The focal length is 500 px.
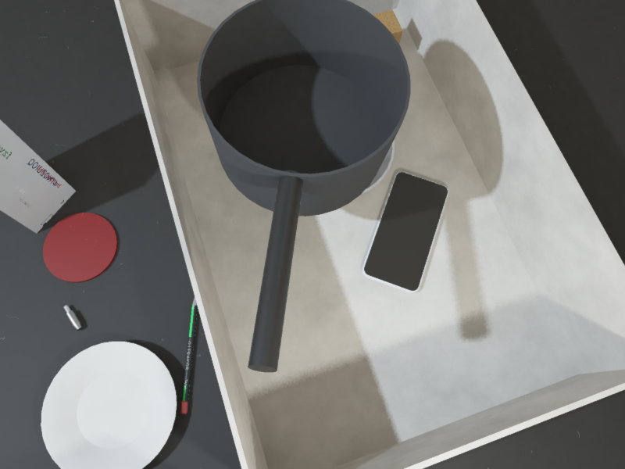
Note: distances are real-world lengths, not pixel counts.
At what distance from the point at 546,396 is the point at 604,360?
8.5 centimetres

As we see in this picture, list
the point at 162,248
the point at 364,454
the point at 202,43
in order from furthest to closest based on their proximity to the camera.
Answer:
the point at 202,43 → the point at 162,248 → the point at 364,454

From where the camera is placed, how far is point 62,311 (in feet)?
2.061

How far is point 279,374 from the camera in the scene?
60.5 centimetres

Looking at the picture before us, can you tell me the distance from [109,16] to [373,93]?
18.53 inches

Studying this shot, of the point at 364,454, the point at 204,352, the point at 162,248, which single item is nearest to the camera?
the point at 364,454

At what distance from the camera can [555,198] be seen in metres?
0.547

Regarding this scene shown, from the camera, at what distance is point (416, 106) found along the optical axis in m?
0.731

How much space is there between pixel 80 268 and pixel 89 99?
25.7 centimetres

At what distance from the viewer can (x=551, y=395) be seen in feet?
1.732

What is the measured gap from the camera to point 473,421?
540 mm

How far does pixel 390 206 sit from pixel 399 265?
82 millimetres

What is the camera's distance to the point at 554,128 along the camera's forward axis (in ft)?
2.383

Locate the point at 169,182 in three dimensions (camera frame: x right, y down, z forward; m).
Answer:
(-0.146, -0.053, 0.509)

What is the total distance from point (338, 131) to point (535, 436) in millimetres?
428

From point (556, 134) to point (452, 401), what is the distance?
1.348 ft

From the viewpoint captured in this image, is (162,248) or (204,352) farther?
(162,248)

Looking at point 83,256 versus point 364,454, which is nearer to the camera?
point 364,454

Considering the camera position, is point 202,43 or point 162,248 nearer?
point 162,248

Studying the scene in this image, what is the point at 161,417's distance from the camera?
0.579 meters

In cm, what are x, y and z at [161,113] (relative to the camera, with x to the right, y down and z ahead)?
(-19.7, -15.7, 64.9)

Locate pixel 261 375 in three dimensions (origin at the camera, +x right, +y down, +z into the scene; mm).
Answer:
(-62, 171, 604)

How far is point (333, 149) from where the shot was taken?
569mm
